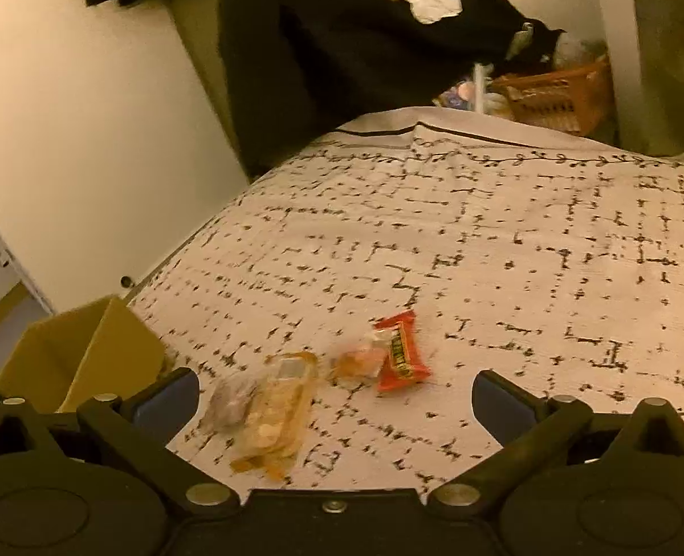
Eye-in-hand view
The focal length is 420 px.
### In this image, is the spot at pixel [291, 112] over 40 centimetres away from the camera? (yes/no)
yes

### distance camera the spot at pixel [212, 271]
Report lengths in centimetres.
~48.0 centimetres

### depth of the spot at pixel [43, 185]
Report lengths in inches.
~42.2 inches

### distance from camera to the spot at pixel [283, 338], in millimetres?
~357 millimetres

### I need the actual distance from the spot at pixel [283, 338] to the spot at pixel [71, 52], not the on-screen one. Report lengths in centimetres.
~131.9 centimetres

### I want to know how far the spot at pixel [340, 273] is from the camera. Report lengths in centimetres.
~39.1 centimetres

